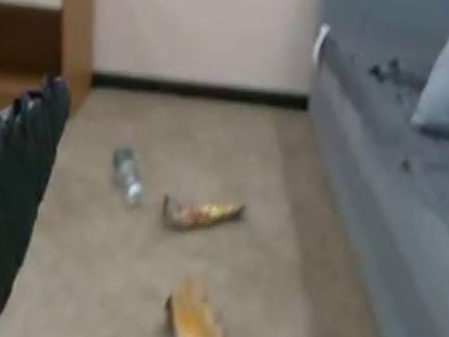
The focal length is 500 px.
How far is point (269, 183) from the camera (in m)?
1.402
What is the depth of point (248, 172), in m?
1.448
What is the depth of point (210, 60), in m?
1.894
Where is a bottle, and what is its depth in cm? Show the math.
Location: (125, 161)
Endpoints: (120, 148), (133, 204)
Size in pixels = √((133 − 120)² + (204 − 148)²) = 57 px
Real size ≈ 13.8 cm
Depth = focal length × real size ÷ size in pixels = 500 × 13.8 ÷ 57 = 121.1 cm
